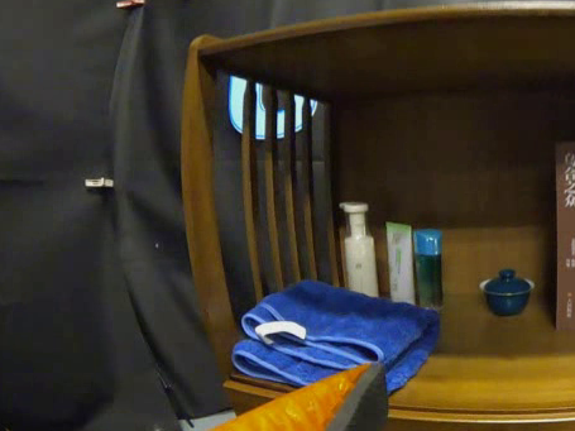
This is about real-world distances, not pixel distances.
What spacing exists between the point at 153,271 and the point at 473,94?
113.0 cm

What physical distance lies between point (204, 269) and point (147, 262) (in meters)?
0.98

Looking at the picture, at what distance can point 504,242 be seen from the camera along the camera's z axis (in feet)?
1.86

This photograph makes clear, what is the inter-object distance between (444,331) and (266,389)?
9.48 inches

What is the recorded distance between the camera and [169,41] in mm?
1263

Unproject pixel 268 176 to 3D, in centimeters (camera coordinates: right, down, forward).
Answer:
(-2.5, -5.5, 52.5)

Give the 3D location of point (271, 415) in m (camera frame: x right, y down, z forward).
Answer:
(-0.012, 0.065, 0.111)

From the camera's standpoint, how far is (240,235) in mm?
1107

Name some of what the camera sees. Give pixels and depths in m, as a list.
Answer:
- folded blue towel [332,333]: 0.397 m
- white bottle [358,248]: 0.571 m
- dark teal lidded cup [507,292]: 0.463 m
- countertop [541,364]: 0.338 m

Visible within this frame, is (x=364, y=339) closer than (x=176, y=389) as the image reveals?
Yes

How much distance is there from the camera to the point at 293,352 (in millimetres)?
389

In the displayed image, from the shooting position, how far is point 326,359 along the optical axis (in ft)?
1.21

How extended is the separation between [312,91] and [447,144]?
232 millimetres

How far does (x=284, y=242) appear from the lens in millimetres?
561

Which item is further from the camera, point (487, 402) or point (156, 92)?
point (156, 92)

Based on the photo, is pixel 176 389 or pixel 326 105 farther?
pixel 176 389

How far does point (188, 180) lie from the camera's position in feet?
1.31

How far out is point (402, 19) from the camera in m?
0.29
